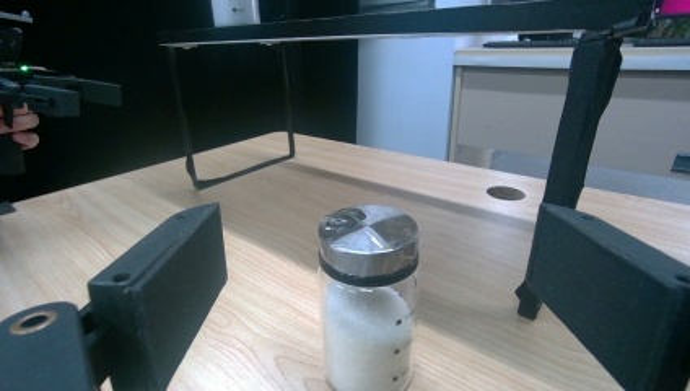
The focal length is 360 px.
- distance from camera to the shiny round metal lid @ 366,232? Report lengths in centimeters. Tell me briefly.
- The distance between the lens and the shiny round metal lid @ 366,232 is 22.8 cm.
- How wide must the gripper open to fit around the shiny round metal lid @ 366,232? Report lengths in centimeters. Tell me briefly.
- In reality, the shiny round metal lid @ 366,232 is 6.0 cm wide.
